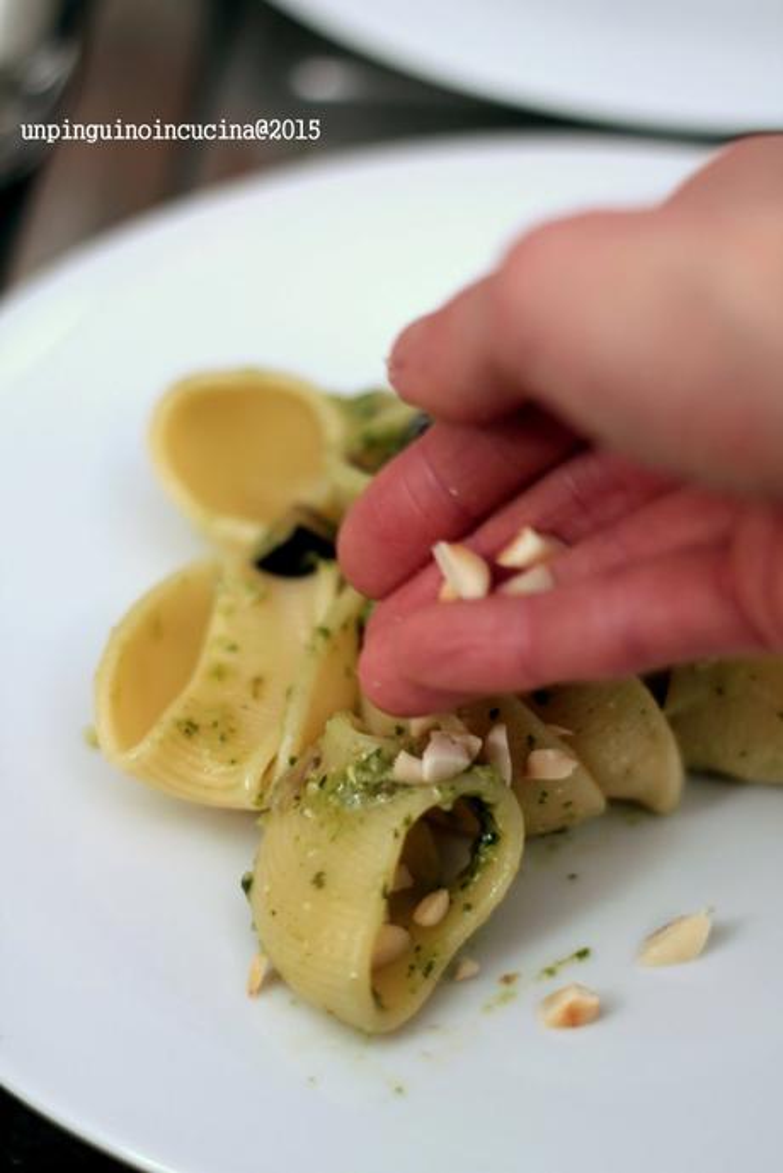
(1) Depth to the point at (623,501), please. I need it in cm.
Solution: 31 centimetres
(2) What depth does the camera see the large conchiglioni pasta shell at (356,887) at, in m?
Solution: 0.31 metres
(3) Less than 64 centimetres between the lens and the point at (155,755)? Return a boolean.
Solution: True
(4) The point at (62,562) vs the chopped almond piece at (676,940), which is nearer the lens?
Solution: The chopped almond piece at (676,940)
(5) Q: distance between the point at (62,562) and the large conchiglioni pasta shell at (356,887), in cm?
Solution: 9 centimetres
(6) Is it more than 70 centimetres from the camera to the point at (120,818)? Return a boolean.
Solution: False
